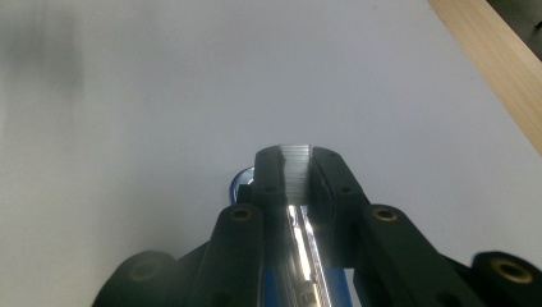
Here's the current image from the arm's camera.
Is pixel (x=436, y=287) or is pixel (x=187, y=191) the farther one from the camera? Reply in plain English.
Pixel (x=187, y=191) is deeper.
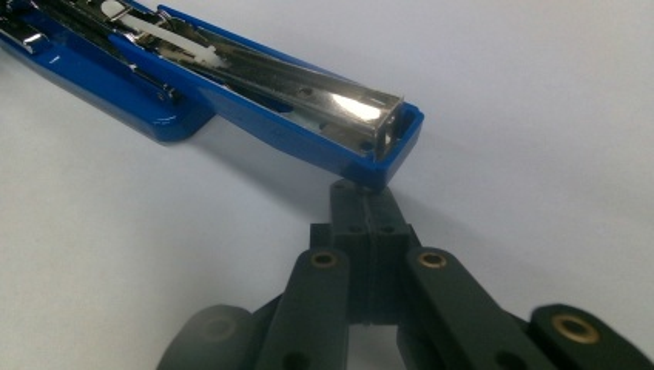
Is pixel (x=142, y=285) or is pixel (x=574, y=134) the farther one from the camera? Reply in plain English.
Pixel (x=574, y=134) is deeper.
